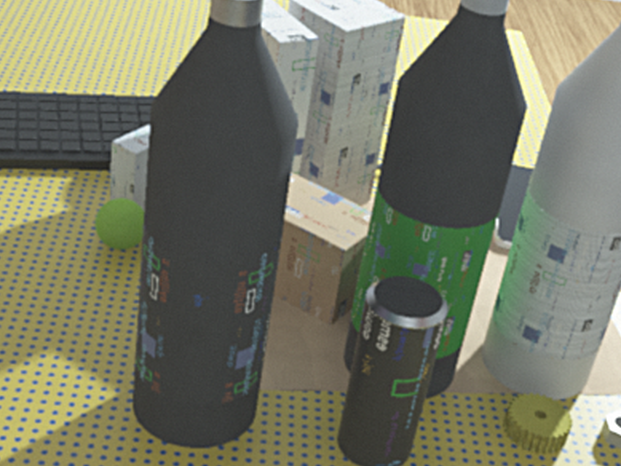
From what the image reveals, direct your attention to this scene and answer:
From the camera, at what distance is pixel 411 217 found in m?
0.75

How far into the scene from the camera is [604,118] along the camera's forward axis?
28.68 inches

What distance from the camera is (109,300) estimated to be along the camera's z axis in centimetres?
88.3

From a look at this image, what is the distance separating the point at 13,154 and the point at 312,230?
315mm

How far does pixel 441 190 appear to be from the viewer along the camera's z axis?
2.396ft

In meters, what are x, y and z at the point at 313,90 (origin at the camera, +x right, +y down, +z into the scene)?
(0.003, -0.123, 0.965)

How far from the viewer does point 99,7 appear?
135.1 centimetres

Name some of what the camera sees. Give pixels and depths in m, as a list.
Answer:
- bottle (447,166): 0.720 m
- can (390,372): 0.712 m
- box (348,88): 0.954 m
- ball (120,224): 0.915 m

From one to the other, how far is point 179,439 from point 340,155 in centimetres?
33.7

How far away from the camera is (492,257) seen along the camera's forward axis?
3.314ft

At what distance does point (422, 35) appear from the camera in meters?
1.42

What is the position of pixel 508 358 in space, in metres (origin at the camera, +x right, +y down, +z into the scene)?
(0.152, 0.096, 0.848)

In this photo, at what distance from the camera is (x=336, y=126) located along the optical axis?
96.9cm
